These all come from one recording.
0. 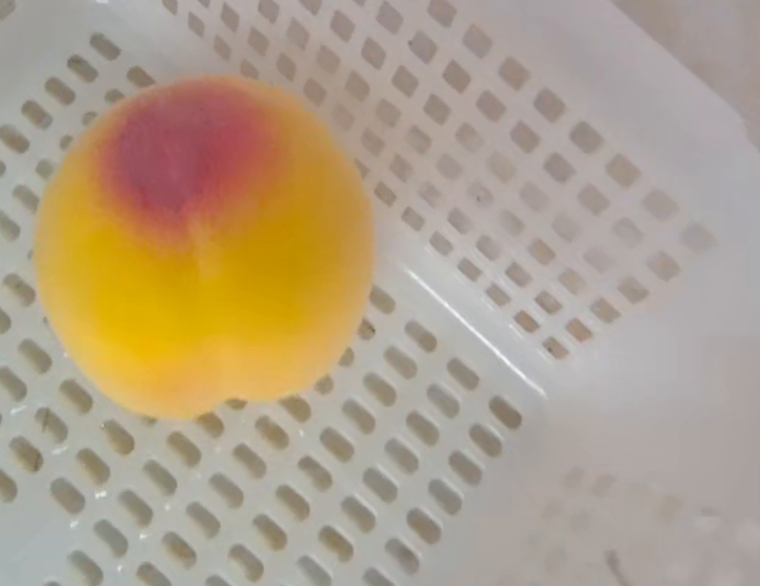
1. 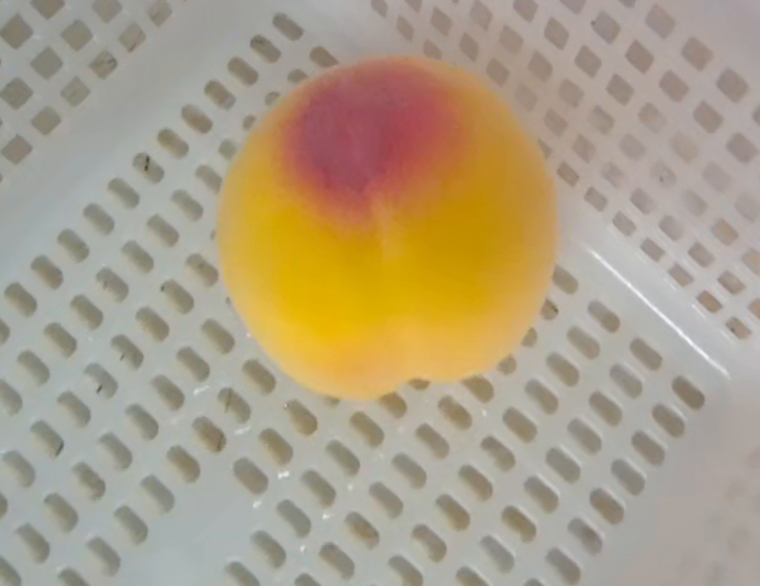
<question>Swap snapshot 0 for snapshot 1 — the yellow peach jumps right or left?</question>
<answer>Right.</answer>
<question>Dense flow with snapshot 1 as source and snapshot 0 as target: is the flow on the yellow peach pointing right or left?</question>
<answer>Left.</answer>
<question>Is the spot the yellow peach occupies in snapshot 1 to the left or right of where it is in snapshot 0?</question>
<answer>Right.</answer>
